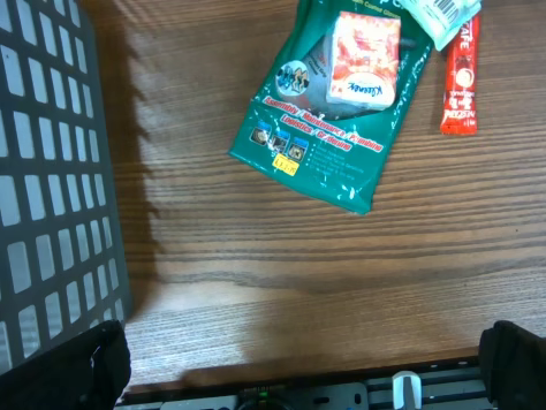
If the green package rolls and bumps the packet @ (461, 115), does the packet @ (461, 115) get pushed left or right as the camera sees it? right
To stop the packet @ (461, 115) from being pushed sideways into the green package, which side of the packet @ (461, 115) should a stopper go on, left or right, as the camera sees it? left
